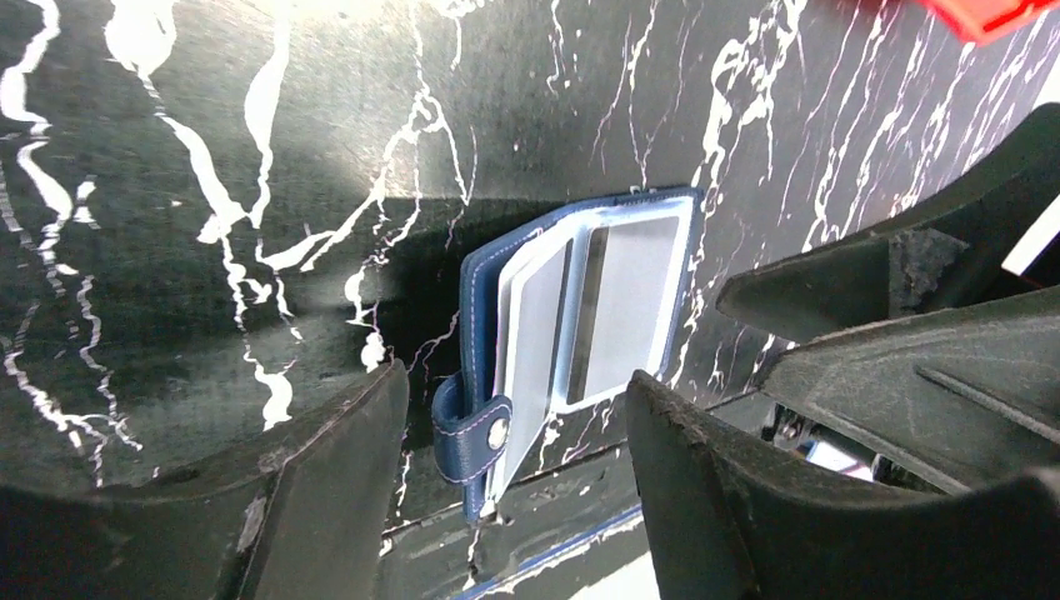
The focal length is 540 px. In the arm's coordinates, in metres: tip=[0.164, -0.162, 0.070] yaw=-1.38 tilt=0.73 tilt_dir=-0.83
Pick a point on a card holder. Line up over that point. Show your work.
Card holder: pixel (571, 284)
Where the gripper would land: (475, 340)
Gap right in the image ≈ 0.062 m
Gap up in the image ≈ -0.011 m (measured in the arm's xy plane; from this camera angle, the point appears above the landing spot)
Image right, in the arm's axes = (cos(yaw), sin(yaw)) = (cos(-1.38), sin(-1.38)) = (0.190, -0.982)
Image up, in the arm's axes = (-sin(yaw), cos(yaw)) = (0.982, 0.190)
Move = gap right · image right + gap up · image up = 0.062 · (0.190, -0.982) + (-0.011) · (0.982, 0.190) = (0.001, -0.063) m
New position = tip + move = (0.164, -0.162) + (0.001, -0.063) = (0.165, -0.225) m
Distance to move = √(0.001² + (-0.063)²) = 0.063 m
Lined up to begin with (within 0.02 m)? 0.063 ≥ 0.02, so no
